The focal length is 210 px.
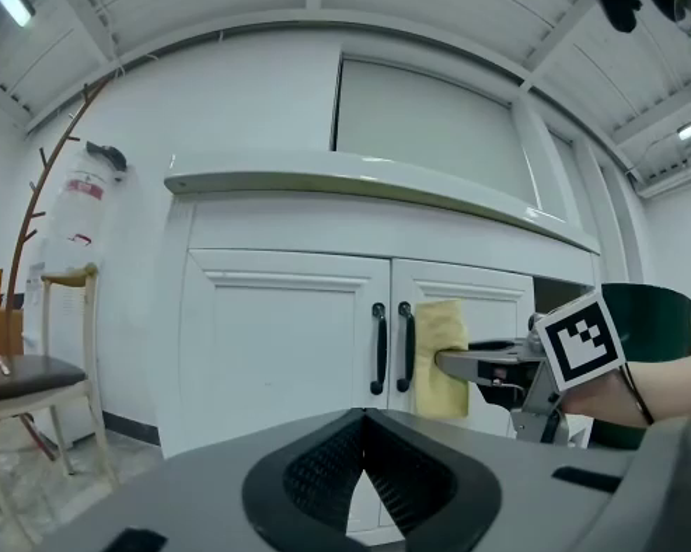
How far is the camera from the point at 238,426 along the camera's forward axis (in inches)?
8.98

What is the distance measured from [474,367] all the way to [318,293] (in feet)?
0.69

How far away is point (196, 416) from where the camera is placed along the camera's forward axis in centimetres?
22.3

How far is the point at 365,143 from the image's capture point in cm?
109.9

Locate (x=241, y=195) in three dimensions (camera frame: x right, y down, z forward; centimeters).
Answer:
(-15.3, -12.1, 29.4)

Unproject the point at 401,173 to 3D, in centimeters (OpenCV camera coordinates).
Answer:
(8.1, -15.5, 29.7)

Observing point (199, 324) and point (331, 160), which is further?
point (331, 160)

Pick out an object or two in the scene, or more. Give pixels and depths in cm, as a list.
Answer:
- cloth [439, 324]: 24.3 cm

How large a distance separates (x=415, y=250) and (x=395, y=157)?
1015 mm

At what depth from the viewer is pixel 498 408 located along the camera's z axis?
26.7 cm

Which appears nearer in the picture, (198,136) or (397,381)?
(397,381)

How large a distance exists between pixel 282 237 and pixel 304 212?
4.9cm

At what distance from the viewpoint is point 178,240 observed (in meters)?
0.27

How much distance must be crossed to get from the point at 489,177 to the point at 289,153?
4.621 feet

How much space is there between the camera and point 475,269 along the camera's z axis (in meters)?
0.31

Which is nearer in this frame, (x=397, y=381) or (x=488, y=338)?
(x=397, y=381)

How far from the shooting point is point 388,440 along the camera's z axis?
7.3 centimetres

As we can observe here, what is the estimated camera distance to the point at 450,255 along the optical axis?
310 mm
